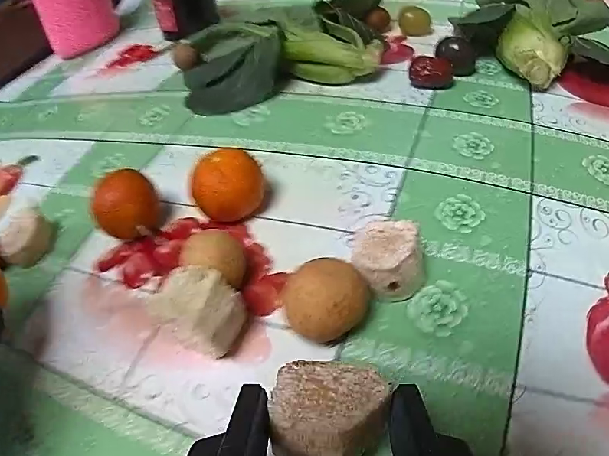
**Question:** Seen from the camera, does reaching the brown round fruit at column 326, row 298 from its left put the hand between the orange at column 224, row 184 and the brown round fruit at column 326, row 298?
Options: no | yes
**Answer:** yes

**Question:** Suppose something hits the brown round fruit at column 326, row 298 on the side next to the orange at column 224, row 184. Does the brown round fruit at column 326, row 298 move left or right in the image?
Options: right | left
**Answer:** right

